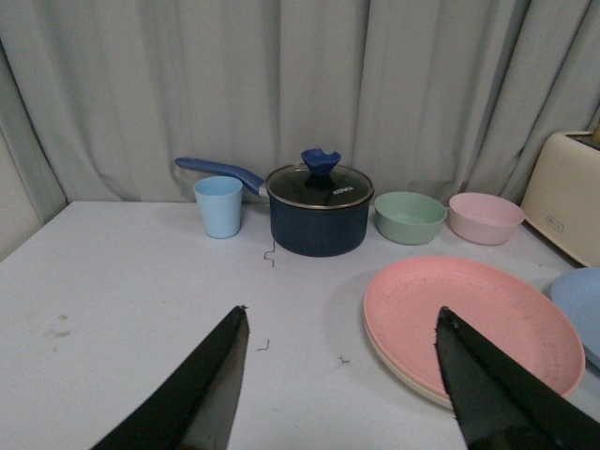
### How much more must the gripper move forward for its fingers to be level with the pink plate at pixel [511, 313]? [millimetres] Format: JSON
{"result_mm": 265}

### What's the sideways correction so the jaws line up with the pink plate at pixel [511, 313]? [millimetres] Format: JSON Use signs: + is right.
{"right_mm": 250}

